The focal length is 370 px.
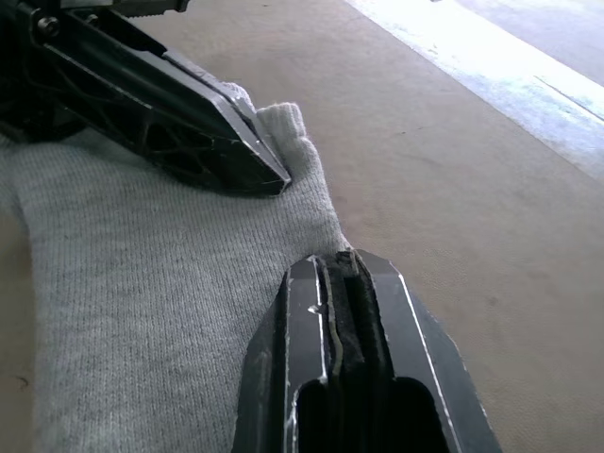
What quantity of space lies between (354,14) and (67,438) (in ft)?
0.697

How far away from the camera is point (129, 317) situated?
0.092 meters

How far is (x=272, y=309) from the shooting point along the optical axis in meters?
0.073

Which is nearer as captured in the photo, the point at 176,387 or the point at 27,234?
the point at 176,387

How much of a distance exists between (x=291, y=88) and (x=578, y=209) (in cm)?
11.7

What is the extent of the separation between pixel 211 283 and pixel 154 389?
29mm

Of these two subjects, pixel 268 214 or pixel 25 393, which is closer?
pixel 25 393

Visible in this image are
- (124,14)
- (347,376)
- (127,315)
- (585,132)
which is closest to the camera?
(347,376)

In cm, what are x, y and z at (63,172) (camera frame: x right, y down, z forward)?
(-7.3, -1.6, 11.2)

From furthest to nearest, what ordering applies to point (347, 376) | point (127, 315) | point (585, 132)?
point (585, 132) > point (127, 315) > point (347, 376)

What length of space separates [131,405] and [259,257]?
0.047 metres

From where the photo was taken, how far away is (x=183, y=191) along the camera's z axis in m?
0.117

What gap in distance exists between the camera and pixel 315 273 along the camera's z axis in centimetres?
8.6

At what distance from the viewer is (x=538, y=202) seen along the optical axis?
0.412ft

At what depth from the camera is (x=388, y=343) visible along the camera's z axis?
0.202 ft

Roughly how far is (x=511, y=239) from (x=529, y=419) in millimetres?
53

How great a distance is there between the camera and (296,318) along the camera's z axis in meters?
0.067

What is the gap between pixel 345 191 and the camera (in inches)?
4.77

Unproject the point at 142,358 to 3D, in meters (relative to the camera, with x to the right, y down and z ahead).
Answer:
(-0.037, 0.031, 0.086)

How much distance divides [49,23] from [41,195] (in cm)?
4.8

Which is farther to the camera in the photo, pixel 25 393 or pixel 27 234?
pixel 27 234

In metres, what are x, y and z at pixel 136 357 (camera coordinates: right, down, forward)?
(-0.039, 0.031, 0.086)

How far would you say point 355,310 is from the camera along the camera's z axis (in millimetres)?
73
